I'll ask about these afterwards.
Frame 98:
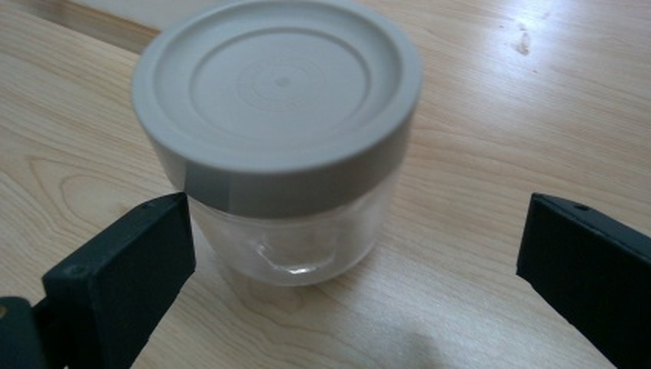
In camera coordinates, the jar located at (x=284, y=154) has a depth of seventy-four millimetres.
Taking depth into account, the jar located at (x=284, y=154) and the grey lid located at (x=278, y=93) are thirty millimetres apart.
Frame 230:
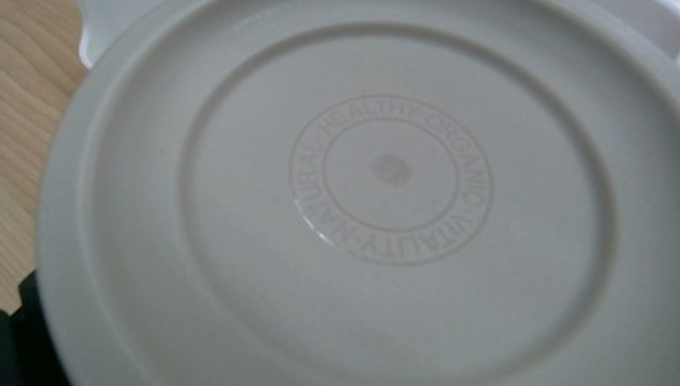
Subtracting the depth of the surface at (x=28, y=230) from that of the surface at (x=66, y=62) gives sixty-seven millimetres.
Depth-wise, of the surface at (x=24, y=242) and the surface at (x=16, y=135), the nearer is the surface at (x=24, y=242).
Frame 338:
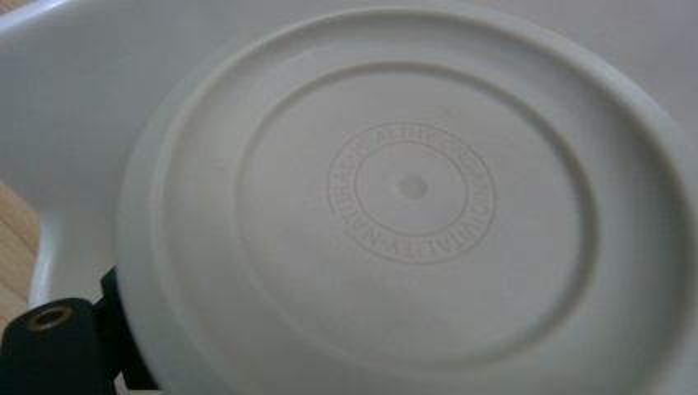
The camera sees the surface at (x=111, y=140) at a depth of eighty-two millimetres.
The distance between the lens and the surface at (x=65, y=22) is sixty-three millimetres.
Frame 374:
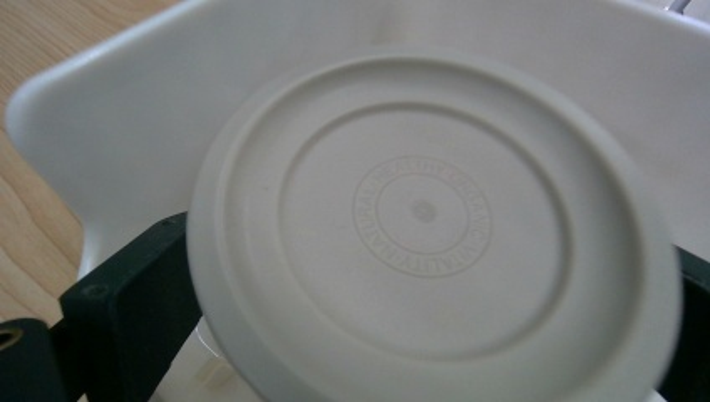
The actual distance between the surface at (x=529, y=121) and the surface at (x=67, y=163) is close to ninety-eight millimetres.
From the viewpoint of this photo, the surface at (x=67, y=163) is seventy-eight millimetres away.
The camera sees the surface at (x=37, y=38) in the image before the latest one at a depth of sixty-one millimetres.
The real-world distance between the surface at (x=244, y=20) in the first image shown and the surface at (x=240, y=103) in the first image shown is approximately thirty-six millimetres.
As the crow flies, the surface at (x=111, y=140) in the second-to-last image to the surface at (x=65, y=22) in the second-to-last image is twenty-six millimetres.
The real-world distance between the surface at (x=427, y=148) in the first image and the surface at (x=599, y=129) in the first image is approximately one hundred six millimetres.
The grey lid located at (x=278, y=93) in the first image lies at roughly ninety-six millimetres from the camera.
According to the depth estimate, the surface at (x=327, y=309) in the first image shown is one hundred thirty-eight millimetres from the camera.
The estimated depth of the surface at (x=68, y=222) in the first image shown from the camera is one hundred sixty-two millimetres.
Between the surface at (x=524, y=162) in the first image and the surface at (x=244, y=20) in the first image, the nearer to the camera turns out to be the surface at (x=244, y=20) in the first image.
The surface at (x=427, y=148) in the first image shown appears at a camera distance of one hundred eighty-nine millimetres.
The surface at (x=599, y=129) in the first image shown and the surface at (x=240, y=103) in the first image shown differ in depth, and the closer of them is the surface at (x=240, y=103) in the first image shown.
